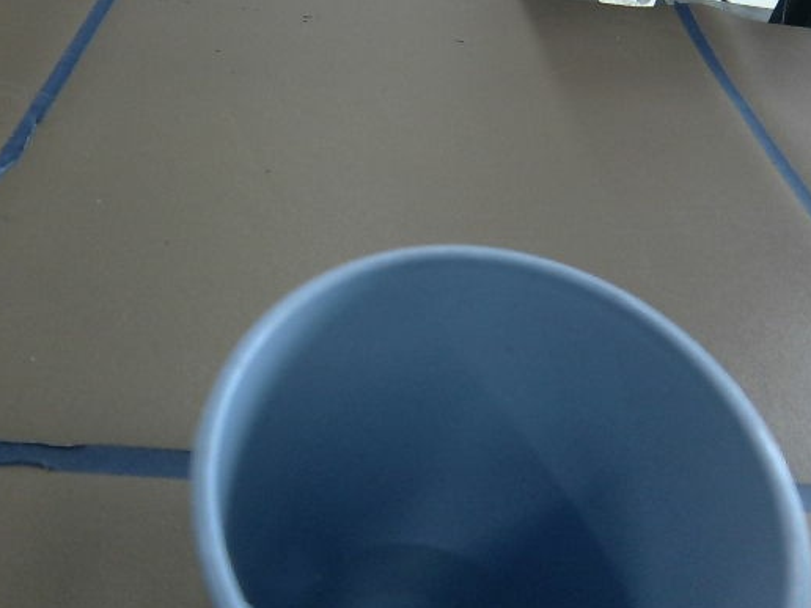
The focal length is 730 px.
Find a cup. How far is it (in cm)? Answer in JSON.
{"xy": [591, 505], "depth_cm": 15.6}
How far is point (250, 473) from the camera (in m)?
0.148
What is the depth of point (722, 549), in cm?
12.5
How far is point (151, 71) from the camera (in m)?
0.396
